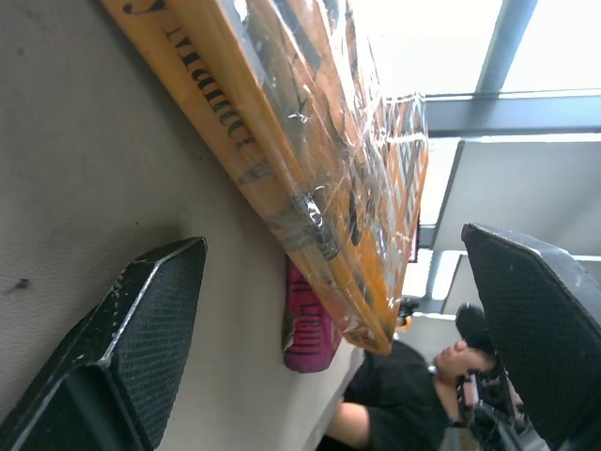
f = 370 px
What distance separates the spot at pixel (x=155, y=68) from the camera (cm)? Approx. 7.5 centimetres
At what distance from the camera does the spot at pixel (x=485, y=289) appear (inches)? Approx. 3.6 inches
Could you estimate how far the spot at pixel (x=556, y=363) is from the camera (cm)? Approx. 6.5 centimetres
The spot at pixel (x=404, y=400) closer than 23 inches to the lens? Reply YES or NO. NO
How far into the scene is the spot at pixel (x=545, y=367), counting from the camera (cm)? Approx. 6.8 centimetres
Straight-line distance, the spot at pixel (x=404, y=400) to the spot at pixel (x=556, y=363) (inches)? Approx. 38.8 inches
